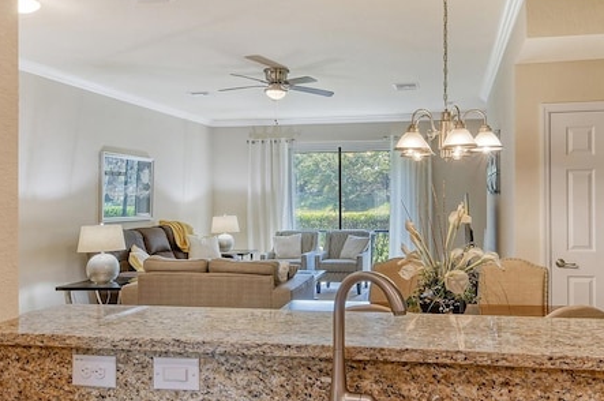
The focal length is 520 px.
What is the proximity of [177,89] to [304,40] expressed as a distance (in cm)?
245

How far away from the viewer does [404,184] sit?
7.68 meters

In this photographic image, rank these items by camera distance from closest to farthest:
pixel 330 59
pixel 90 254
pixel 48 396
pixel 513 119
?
pixel 48 396, pixel 513 119, pixel 330 59, pixel 90 254

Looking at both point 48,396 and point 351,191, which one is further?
point 351,191

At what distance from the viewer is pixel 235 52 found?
183 inches

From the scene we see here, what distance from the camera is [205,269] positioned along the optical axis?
4049 mm

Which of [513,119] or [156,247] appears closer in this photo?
[513,119]

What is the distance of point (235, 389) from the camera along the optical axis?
1165mm

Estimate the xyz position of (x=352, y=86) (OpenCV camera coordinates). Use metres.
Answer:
(0.59, -1.30, 5.96)

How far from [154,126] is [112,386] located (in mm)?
6327

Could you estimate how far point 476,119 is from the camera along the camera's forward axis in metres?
7.45

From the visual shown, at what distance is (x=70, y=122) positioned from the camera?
5.70 m

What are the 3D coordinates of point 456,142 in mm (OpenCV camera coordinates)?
(777, -292, 2564)

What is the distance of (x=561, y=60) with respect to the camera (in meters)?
3.41

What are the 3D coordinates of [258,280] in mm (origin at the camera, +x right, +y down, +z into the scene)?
(-326, 607, 3972)

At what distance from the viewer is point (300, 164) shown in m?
8.46

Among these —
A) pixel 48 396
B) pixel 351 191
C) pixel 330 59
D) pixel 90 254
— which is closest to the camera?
pixel 48 396

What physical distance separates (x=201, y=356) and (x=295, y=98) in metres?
5.76

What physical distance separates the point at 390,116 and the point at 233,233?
3090mm

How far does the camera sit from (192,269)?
160 inches

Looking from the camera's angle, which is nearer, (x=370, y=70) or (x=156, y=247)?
(x=370, y=70)

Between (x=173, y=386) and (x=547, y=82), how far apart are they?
10.7 ft

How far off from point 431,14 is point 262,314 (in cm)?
290
